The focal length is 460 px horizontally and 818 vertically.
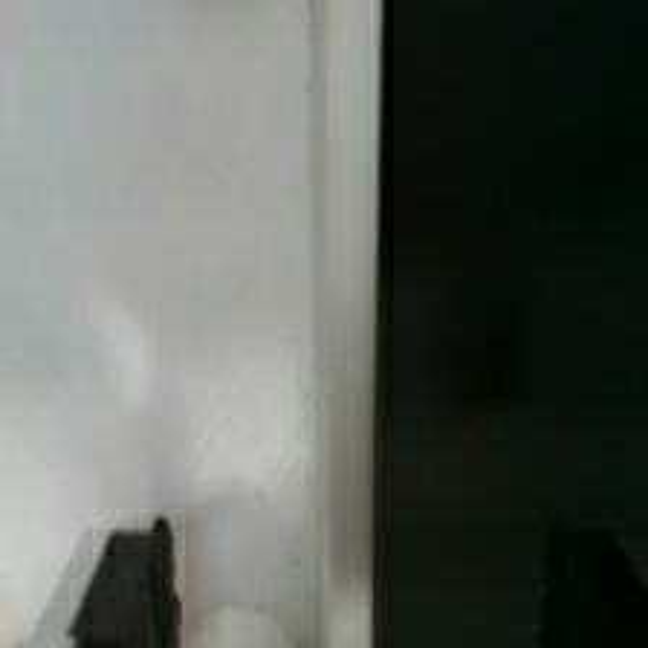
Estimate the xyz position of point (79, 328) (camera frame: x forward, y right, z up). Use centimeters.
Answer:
(8.5, -4.6, -0.1)

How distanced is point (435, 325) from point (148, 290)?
55 millimetres

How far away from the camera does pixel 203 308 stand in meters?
0.087

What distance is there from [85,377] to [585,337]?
0.340ft

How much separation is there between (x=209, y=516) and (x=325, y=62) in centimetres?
5.7

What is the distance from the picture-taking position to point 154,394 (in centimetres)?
9.0

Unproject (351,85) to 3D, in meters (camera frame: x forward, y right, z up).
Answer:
(0.083, 0.004, 0.024)

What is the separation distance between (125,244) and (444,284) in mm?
61

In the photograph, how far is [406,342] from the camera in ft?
0.288

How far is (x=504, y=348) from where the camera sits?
99mm

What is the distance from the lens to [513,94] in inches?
3.49

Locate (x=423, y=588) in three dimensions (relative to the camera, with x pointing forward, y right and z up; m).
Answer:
(0.095, 0.020, -0.031)

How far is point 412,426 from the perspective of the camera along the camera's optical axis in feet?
0.287

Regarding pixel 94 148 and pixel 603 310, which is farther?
pixel 603 310

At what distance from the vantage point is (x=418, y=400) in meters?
0.087

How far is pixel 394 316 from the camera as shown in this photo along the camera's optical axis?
0.286ft

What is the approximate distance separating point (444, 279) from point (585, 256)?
3.1 cm

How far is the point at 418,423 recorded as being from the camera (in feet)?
0.287

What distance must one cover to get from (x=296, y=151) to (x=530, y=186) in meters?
0.048
